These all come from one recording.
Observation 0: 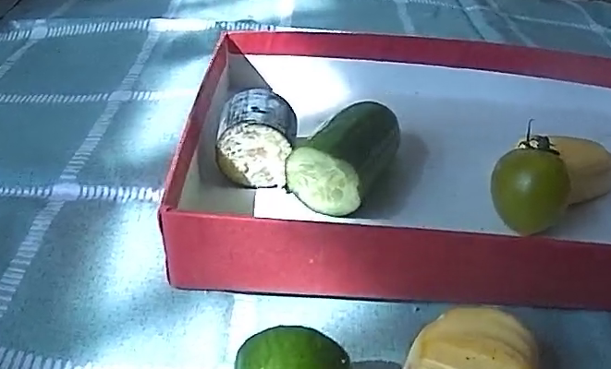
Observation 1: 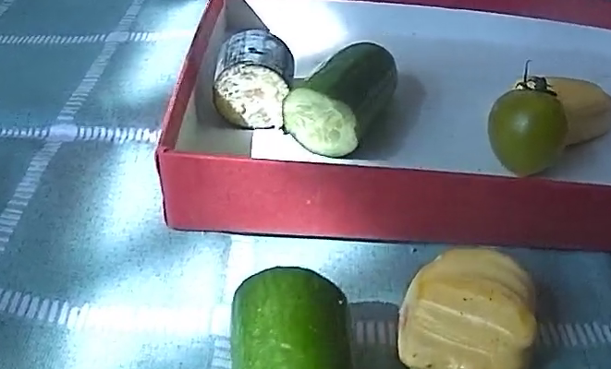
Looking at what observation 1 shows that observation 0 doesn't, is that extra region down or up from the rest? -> down
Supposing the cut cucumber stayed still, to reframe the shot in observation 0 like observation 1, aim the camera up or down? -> down
